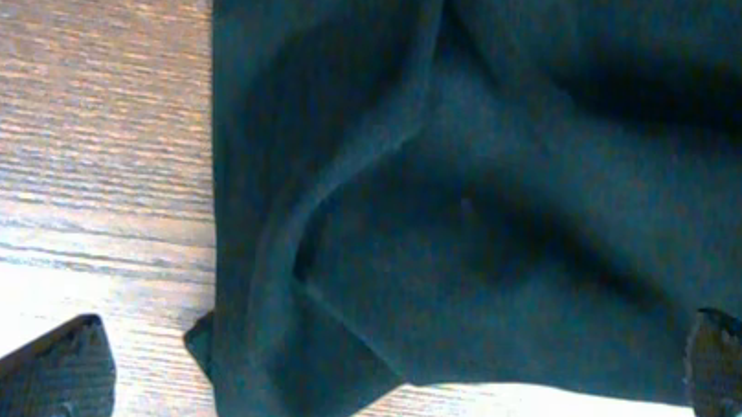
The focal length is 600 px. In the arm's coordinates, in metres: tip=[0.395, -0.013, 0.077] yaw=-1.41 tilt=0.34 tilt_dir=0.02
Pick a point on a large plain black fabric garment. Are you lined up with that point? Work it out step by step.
Large plain black fabric garment: pixel (605, 19)
Spot straight below the gripper: (387, 213)
Offset right in the image ≈ 0.064 m
Offset up in the image ≈ 0.058 m
Image right, in the arm's axes = (cos(yaw), sin(yaw)) = (cos(-1.41), sin(-1.41)) = (0.160, -0.987)
Image up, in the arm's axes = (-sin(yaw), cos(yaw)) = (0.987, 0.160)
Move = offset right · image right + offset up · image up = 0.064 · (0.160, -0.987) + 0.058 · (0.987, 0.160) = (0.067, -0.054) m
New position = tip + move = (0.395, -0.013) + (0.067, -0.054) = (0.462, -0.067) m
Length of the move = √(0.067² + (-0.054)²) = 0.086 m
Lined up (within 0.02 m)? 0.086 ≥ 0.02, so no
